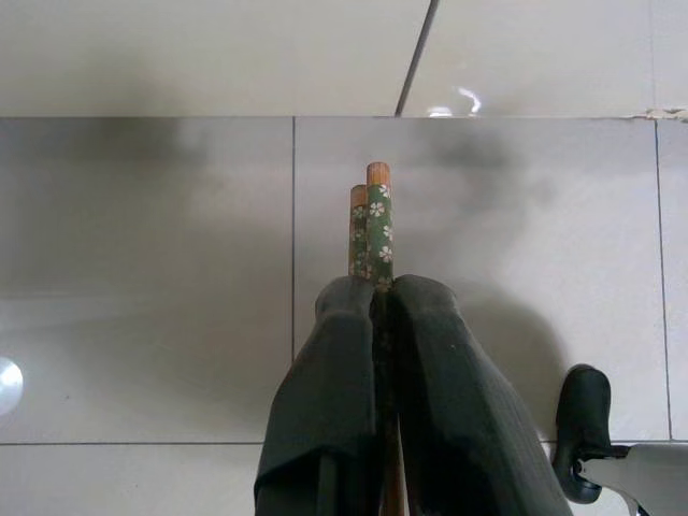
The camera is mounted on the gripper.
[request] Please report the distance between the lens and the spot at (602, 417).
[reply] ~64.6 cm
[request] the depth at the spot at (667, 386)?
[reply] ~68.0 cm
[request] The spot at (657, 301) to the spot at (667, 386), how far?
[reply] ~13.4 cm
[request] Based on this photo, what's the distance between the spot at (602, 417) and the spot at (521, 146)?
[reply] ~43.4 cm
